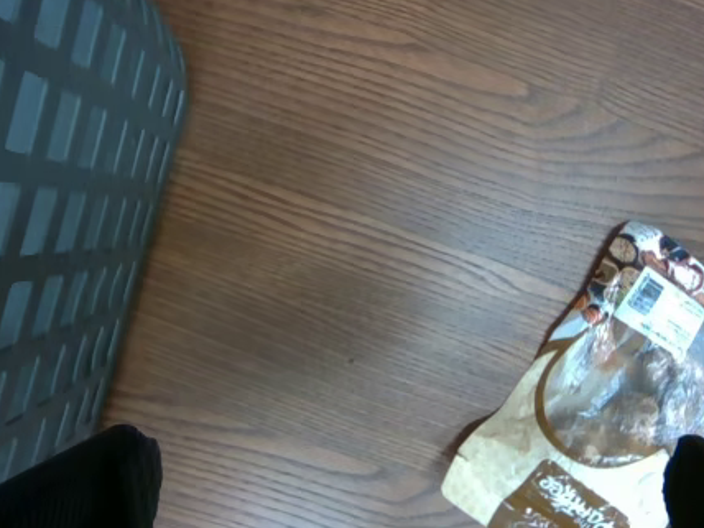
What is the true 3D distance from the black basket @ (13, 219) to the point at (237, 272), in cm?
About 17.7cm.

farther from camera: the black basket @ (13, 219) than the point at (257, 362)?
Nope

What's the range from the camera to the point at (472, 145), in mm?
I'd say 360mm.

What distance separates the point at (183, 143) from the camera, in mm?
The camera is 373mm from the point at (183, 143).

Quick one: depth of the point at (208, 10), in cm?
It's 36.8cm away.

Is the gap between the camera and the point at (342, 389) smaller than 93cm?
Yep

